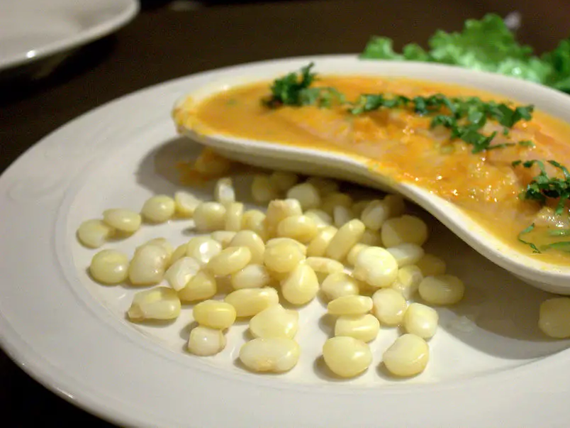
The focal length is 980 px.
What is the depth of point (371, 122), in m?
0.352
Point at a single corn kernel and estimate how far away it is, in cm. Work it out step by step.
Location: (270, 354)
Opposite edges: (239, 355), (300, 353)
Size in the image = √((300 - 239)² + (355 - 353)²) = 61 px
Actual size ≈ 1.7 cm
Distance = focal length × actual size / size in the image = 980 × 1.7 / 61 = 27.3 cm
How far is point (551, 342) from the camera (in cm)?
28.4
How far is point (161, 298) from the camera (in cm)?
29.3
